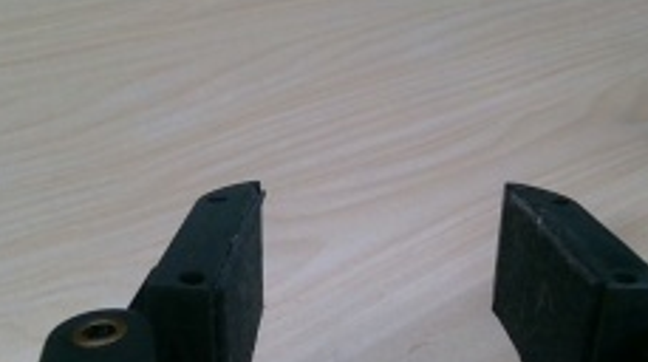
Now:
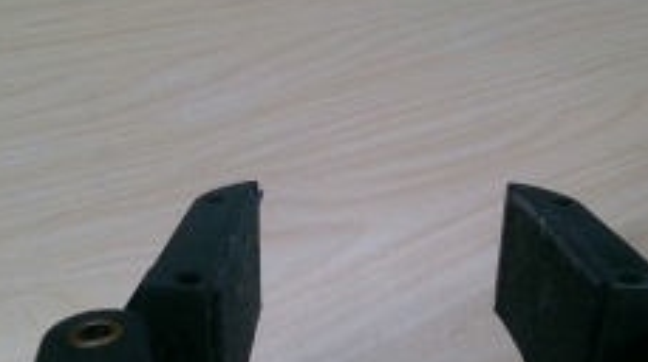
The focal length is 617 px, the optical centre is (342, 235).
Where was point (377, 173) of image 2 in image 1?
[336, 187]
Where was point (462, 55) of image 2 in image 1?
[424, 62]
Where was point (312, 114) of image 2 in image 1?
[270, 128]
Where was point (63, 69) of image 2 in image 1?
[15, 91]
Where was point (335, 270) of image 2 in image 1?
[292, 288]
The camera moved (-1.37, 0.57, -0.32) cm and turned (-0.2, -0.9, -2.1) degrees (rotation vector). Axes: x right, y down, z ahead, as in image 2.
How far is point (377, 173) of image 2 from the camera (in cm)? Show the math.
Match in image 1: (336, 187)
Lens distortion: small
With the camera's turn undone = (336, 187) rotated by (0.2, 0.9, 2.1) degrees = (347, 185)
Parallax in x = 347 - 377 = -30 px
Pixels from centre = 347 - 342 = 5 px
Depth = (focal length * move right - pixels from centre * move ahead) / parallax = (617 * (-1.37) - 5 * (-0.32)) / (-30) = (-845.29 - (-1.6)) / (-30) = -843.69 / (-30) = 28.1 cm
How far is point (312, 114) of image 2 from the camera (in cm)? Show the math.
Match in image 1: (270, 128)
Lens distortion: small
With the camera's turn undone = (270, 128) rotated by (0.2, 0.9, 2.1) degrees = (284, 124)
Parallax in x = 284 - 312 = -28 px
Pixels from centre = 284 - 342 = -58 px
Depth = (focal length * move right - pixels from centre * move ahead) / parallax = (617 * (-1.37) - (-58) * (-0.32)) / (-28) = (-845.29 - 18.56) / (-28) = -863.85 / (-28) = 30.9 cm
